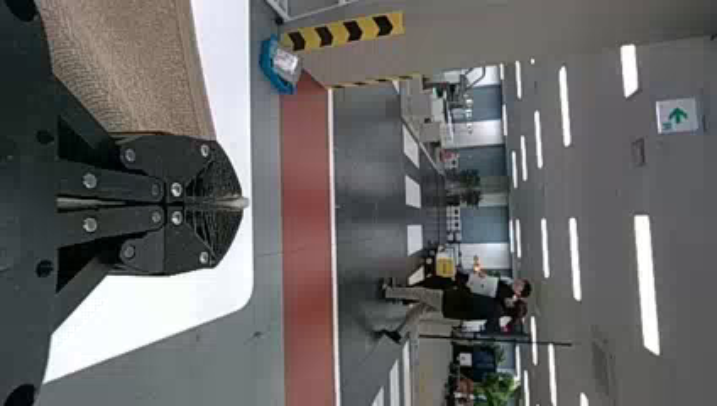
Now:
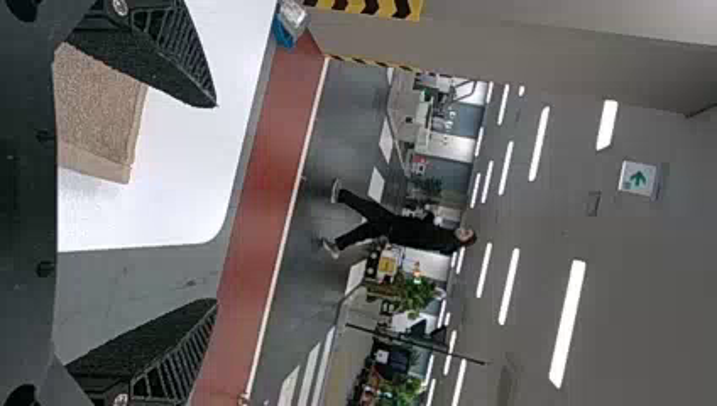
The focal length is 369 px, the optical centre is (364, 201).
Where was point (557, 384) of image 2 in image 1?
[655, 351]
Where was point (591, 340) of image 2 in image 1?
[678, 296]
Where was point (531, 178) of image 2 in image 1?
[567, 143]
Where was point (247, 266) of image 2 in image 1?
[306, 304]
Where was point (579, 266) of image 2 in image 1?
[642, 221]
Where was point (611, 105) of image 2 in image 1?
[628, 49]
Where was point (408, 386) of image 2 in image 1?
[500, 384]
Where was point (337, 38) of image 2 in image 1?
[334, 70]
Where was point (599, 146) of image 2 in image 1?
[627, 92]
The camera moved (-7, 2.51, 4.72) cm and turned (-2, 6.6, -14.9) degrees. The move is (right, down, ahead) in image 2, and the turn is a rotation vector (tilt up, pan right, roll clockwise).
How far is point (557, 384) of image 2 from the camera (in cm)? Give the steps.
Match in image 1: (655, 351)
Lens distortion: small
With the camera's turn undone = (655, 351) rotated by (2, -6.6, 14.9) degrees = (547, 385)
Parallax in x = 547 - 557 = -10 px
Pixels from centre = 547 - 364 = 183 px
Depth = (focal length * move right - pixels from centre * move ahead) / parallax = (369 * (-7) - 183 * 4.72) / (-10) = (-2583 - 863.76) / (-10) = -3446.76 / (-10) = 344.7 cm
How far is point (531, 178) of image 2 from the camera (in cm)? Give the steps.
Match in image 1: (567, 143)
Lens distortion: small
With the camera's turn undone = (567, 143) rotated by (2, -6.6, 14.9) degrees = (525, 180)
Parallax in x = 525 - 531 = -6 px, too small to triangulate
Estimated depth ~ 616.4 cm
